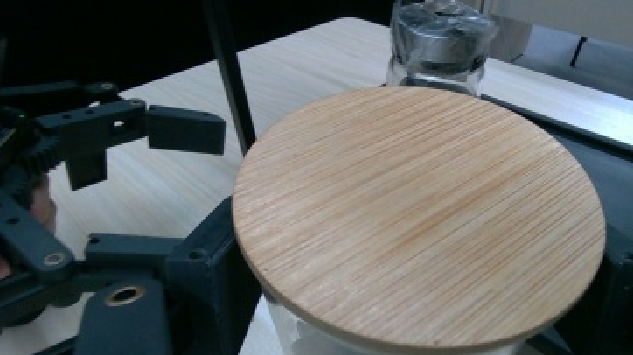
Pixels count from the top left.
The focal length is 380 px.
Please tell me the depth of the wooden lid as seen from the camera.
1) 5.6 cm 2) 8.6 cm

1

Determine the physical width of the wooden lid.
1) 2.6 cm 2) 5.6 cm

2

